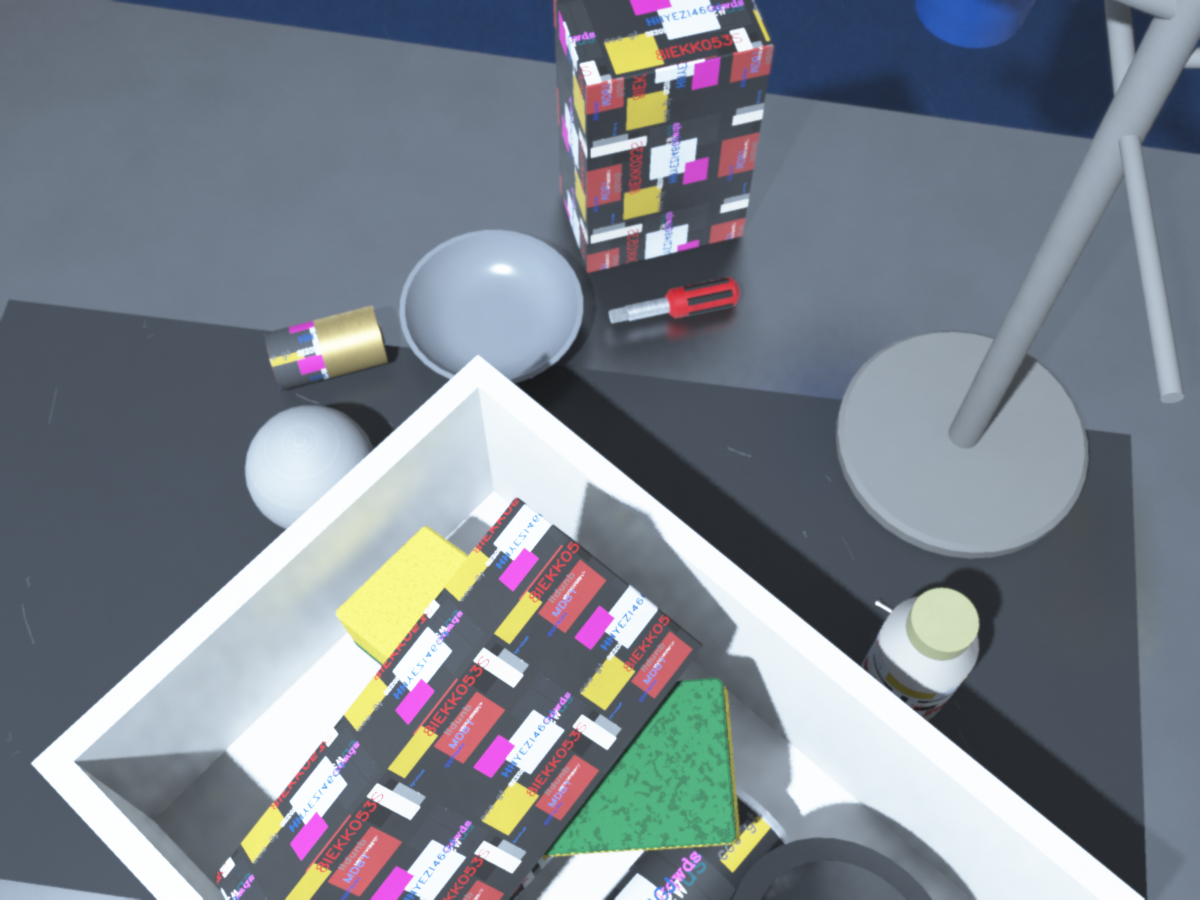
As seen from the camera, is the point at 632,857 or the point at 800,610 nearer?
the point at 632,857

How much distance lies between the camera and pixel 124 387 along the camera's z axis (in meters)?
0.79

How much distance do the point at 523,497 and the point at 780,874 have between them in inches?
9.40

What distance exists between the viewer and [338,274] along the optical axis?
0.82 m

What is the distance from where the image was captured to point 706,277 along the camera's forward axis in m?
0.82

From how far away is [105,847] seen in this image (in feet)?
2.22

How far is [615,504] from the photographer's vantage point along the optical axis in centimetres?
63.2

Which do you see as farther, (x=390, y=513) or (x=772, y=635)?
(x=390, y=513)

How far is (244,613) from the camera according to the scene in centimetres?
61.2

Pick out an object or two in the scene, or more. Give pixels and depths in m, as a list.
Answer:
- screwdriver (685, 301): 0.798 m
- bowl (491, 305): 0.808 m

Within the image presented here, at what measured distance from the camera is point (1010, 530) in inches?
28.98

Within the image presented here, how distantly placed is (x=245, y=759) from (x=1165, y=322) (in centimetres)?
46.7

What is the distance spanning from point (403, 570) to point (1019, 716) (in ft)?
1.04

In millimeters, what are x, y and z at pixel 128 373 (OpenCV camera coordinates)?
(-266, -43, 792)

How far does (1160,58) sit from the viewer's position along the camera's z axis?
0.49 meters

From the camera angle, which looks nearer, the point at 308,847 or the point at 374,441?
the point at 308,847

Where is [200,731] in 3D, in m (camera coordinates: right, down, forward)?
(-0.186, 0.131, 0.655)

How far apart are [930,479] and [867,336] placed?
0.10 metres
